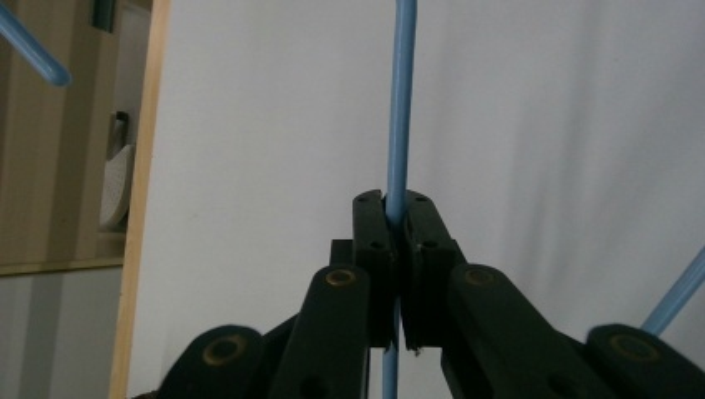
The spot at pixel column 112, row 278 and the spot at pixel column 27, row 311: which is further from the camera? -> The spot at pixel column 112, row 278.
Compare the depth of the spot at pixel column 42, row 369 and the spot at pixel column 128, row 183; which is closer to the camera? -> The spot at pixel column 42, row 369.
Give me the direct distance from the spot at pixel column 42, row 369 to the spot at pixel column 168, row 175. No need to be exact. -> 1165 millimeters.
